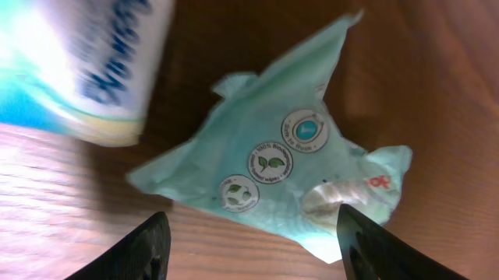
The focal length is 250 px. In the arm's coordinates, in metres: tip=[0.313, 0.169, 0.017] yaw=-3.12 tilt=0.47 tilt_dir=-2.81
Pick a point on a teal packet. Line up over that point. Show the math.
Teal packet: pixel (267, 170)
Where the gripper would land: (223, 200)
Offset right in the image ≈ 0.006 m
Offset up in the image ≈ 0.026 m
Image right, in the arm's axes = (cos(yaw), sin(yaw)) = (cos(-3.12), sin(-3.12)) = (-1.000, -0.022)
Image up, in the arm's axes = (-sin(yaw), cos(yaw)) = (0.022, -1.000)
Move = offset right × image right + offset up × image up = 0.006 × (-1.000, -0.022) + 0.026 × (0.022, -1.000) = (-0.005, -0.026) m
Target = tip + move = (0.313, 0.169) + (-0.005, -0.026) = (0.308, 0.143) m
Distance to move = √((-0.005)² + (-0.026)²) = 0.026 m
Already lined up (within 0.02 m)? 0.026 ≥ 0.02, so no
